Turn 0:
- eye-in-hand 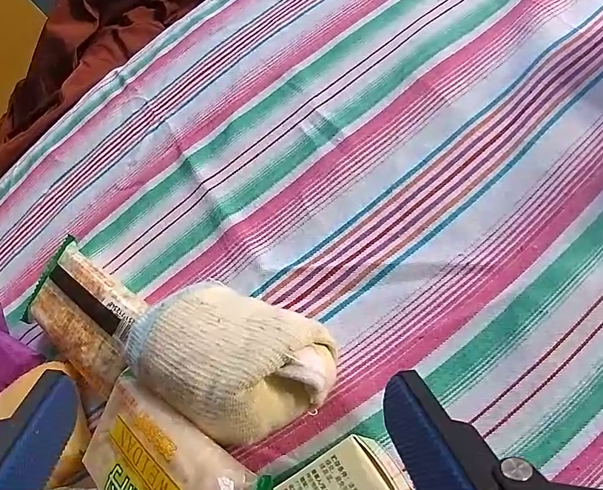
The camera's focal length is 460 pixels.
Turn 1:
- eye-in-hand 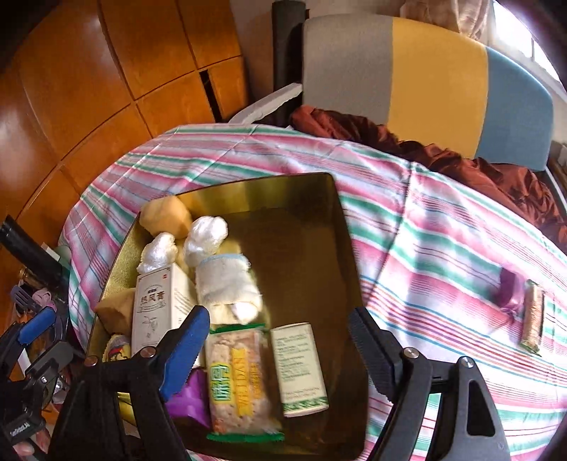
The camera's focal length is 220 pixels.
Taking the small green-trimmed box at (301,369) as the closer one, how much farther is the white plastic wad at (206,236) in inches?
roughly 3.9 in

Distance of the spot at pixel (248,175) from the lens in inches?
roughly 13.8 in

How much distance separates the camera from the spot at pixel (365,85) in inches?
roughly 24.0 in

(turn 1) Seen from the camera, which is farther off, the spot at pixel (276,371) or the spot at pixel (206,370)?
the spot at pixel (206,370)

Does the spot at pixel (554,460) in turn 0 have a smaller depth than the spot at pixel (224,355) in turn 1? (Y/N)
Y

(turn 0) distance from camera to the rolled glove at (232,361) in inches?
roughly 6.0 in

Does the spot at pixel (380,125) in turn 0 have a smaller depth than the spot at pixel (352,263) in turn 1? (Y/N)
N

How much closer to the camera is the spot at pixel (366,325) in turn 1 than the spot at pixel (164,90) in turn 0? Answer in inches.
8.4 in

